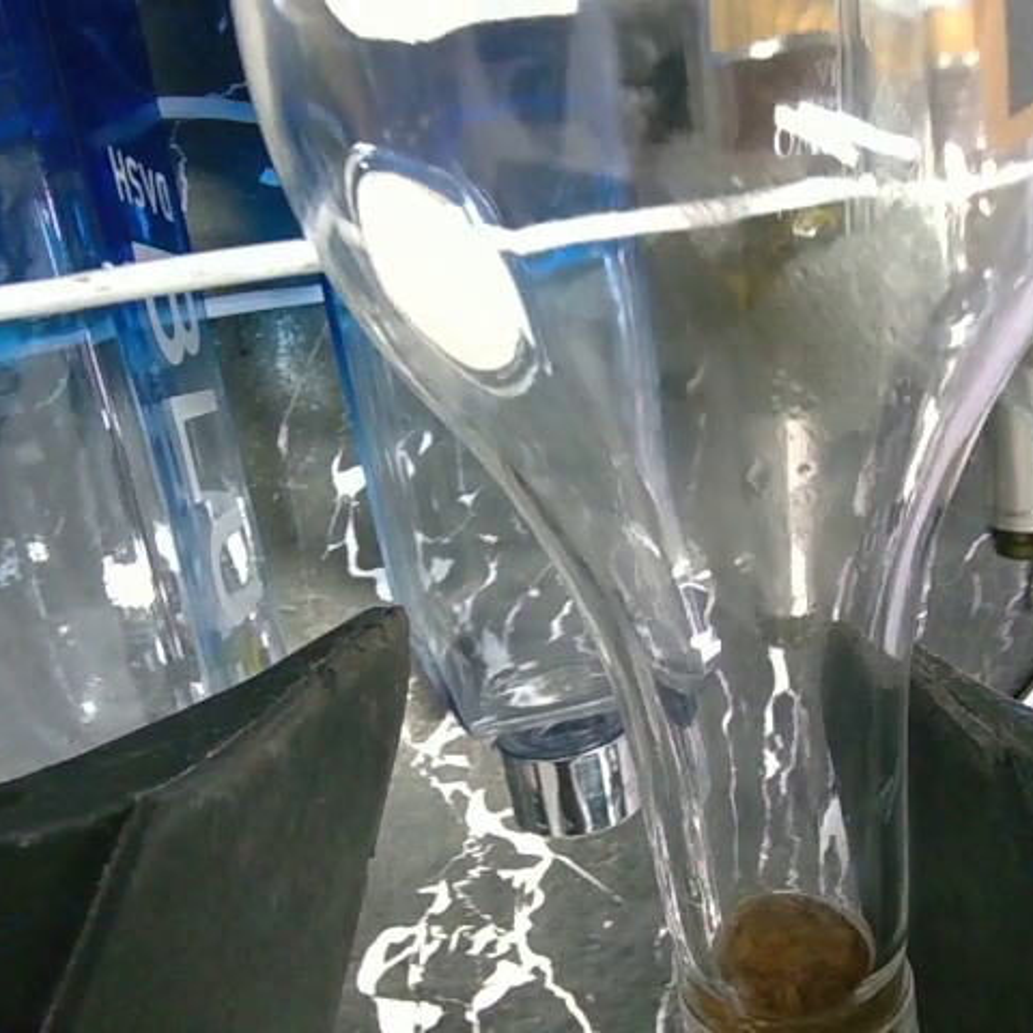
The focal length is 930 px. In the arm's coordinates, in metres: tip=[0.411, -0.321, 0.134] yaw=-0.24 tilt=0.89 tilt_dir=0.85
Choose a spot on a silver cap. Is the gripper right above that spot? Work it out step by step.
Silver cap: at (573, 786)
Where the gripper would land: (620, 636)
Gap right in the picture ≈ 0.018 m (measured parallel to the ground, though from here the point appears left of the landing spot)
Gap up in the picture ≈ -0.048 m
Picture right, in the arm's axes = (cos(yaw), sin(yaw)) = (cos(-0.24), sin(-0.24)) = (0.971, -0.238)
Picture up, in the arm's axes = (-sin(yaw), cos(yaw)) = (0.238, 0.971)
Move = gap right × picture right + gap up × picture up = 0.018 × (0.971, -0.238) + (-0.048) × (0.238, 0.971) = (0.006, -0.051) m
New position = tip + move = (0.411, -0.321) + (0.006, -0.051) = (0.417, -0.372) m
Distance to move = √(0.006² + (-0.051)²) = 0.051 m
Lined up (within 0.02 m)? 0.051 ≥ 0.02, so no
